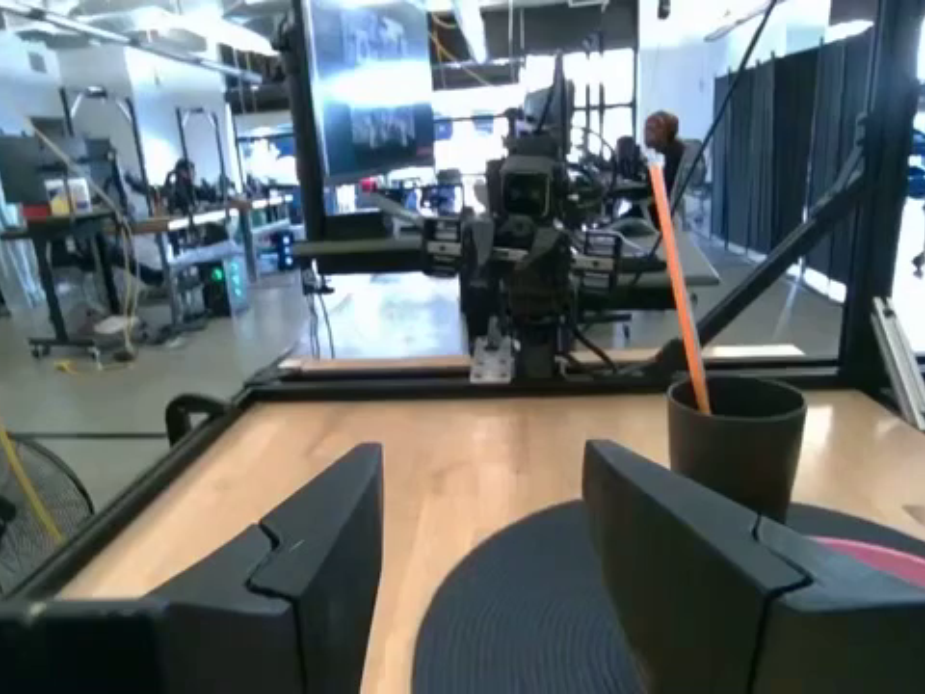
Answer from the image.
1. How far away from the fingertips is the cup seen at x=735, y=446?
It's 29.2 cm.
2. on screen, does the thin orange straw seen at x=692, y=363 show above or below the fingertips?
The thin orange straw seen at x=692, y=363 appears above the fingertips in the image.
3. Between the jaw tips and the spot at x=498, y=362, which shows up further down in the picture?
In the picture, the jaw tips appear further down.
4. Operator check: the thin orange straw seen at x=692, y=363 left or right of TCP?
I'm going with right.
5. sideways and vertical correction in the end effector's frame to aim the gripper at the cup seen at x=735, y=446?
The in-plane displacement from the gripper axis to the cup seen at x=735, y=446 amounts to 16.5 cm right and 11.2 cm down.
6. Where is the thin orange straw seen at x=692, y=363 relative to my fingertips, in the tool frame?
Move the gripper 16.7 cm right, 9.0 cm down and 28.6 cm forward.
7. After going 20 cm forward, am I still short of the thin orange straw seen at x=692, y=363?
Yes.
